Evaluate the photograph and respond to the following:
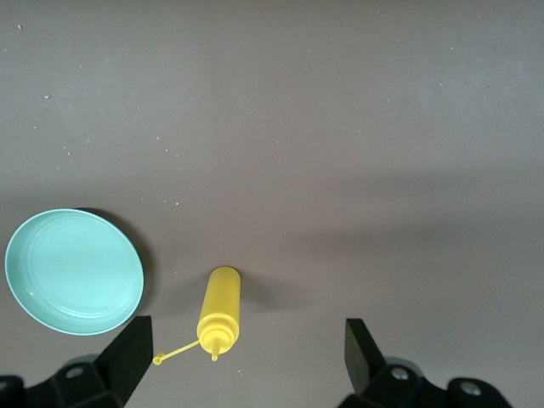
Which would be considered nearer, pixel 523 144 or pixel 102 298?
pixel 523 144

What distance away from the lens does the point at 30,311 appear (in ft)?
1.600

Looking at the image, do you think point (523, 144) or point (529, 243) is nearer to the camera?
point (523, 144)

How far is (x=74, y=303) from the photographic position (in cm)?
50.8

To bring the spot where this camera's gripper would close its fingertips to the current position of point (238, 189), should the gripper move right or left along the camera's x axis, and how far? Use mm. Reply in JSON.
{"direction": "left", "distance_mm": 40}

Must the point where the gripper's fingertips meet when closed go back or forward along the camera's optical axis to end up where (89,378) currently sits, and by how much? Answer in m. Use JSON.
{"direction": "back", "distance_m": 0.061}

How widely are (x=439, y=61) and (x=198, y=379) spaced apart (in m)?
0.604

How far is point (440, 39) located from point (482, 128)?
13.4 centimetres

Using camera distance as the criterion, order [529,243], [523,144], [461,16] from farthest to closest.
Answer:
[529,243]
[523,144]
[461,16]

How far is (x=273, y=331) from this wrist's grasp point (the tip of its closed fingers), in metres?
0.386

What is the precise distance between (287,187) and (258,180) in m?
0.042

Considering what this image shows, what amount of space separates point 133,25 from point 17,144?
23.4 centimetres

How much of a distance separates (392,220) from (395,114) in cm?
15.0

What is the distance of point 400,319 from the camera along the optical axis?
1.698ft

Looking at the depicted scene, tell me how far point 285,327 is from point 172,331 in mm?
180

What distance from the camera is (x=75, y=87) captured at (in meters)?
0.439

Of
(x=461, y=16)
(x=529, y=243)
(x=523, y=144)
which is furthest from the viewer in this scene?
(x=529, y=243)

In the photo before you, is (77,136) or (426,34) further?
(77,136)

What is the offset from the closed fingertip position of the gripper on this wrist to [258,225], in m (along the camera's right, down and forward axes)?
(-0.011, -0.030, 0.317)

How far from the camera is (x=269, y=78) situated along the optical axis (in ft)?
1.431

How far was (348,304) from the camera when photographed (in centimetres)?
51.0

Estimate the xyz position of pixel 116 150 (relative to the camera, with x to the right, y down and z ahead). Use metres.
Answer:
(-0.221, -0.078, 0.458)

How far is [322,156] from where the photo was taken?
458 millimetres

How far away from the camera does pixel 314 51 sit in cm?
42.9

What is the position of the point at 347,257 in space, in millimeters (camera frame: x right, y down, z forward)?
(109, 79, 492)

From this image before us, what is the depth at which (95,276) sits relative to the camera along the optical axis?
1.634ft

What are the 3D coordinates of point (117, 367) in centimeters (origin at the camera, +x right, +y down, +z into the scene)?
(-5.6, 5.8, 11.6)
